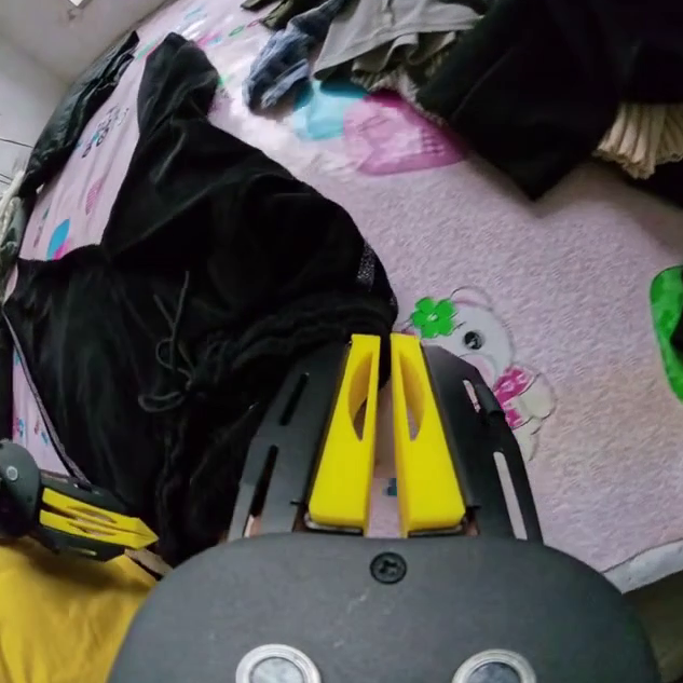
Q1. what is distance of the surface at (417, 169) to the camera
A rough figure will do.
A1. 0.25 metres.

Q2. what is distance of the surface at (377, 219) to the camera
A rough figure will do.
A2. 0.26 metres.

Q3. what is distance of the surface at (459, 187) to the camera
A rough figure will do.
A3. 0.23 metres.

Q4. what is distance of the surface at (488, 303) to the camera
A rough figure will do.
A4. 0.22 metres.

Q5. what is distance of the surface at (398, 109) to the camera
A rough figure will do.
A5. 0.26 metres.

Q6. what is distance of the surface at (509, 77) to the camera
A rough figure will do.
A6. 0.17 metres.

